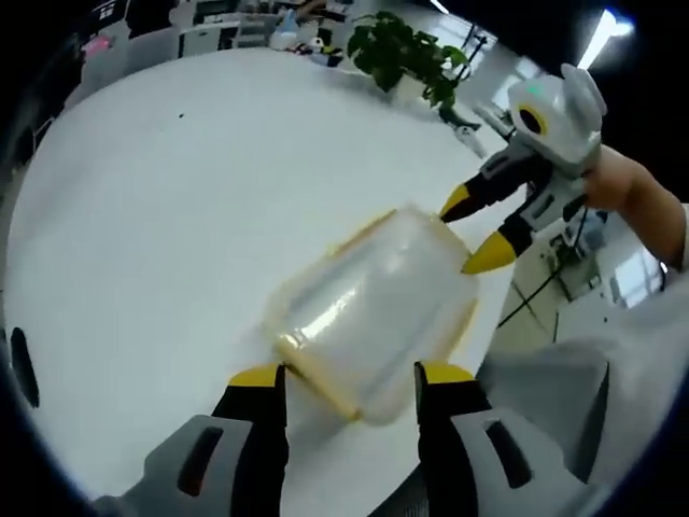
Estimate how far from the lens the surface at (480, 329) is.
26.5 centimetres
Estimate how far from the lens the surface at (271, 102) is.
35.6 centimetres
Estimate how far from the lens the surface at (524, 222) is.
13.9 centimetres
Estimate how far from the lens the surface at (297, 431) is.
14.4 centimetres
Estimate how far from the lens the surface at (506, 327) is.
142.0 centimetres
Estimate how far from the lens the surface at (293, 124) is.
33.6 centimetres
